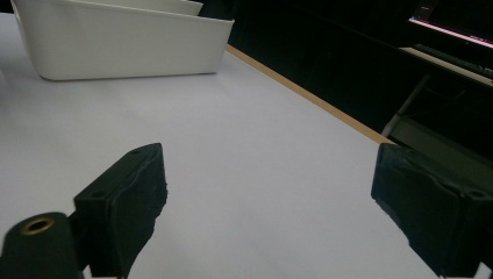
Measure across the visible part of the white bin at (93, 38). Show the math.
True size ~ 26.0 cm
Edge pixels: (23, 40), (227, 40)
Apparent size = 227 - 23 = 204 px
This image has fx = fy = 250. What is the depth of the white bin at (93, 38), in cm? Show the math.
Distance from the camera = focal length * true size / apparent size = 250 * 26.0 / 204 = 31.9 cm
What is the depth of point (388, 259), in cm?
22.9
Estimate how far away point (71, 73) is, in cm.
30.2
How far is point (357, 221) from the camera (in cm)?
25.8
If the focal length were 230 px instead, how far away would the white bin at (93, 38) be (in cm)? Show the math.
Distance from the camera = focal length * true size / apparent size = 230 * 26.0 / 204 = 29.3 cm
